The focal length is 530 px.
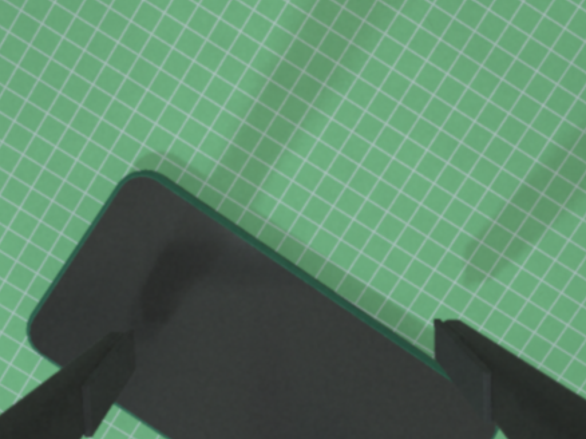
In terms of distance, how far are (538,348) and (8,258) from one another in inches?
7.38

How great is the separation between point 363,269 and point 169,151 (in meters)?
0.078

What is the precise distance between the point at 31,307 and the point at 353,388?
0.115 meters

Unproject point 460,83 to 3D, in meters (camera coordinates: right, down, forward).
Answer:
(0.056, -0.046, 0.178)

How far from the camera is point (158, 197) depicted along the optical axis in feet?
0.563

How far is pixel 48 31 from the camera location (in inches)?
6.74

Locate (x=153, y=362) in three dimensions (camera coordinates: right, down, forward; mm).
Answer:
(-47, 48, 179)

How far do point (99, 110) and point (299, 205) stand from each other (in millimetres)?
75

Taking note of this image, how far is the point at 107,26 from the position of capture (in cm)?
17.2

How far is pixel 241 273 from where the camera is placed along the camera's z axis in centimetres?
17.6

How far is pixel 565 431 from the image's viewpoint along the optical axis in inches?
3.93

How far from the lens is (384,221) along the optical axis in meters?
0.184

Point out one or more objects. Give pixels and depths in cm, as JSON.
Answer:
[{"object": "phone", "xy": [257, 360], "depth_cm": 18.0}]

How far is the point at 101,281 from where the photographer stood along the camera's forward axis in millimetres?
175

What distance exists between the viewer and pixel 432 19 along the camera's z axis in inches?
6.90
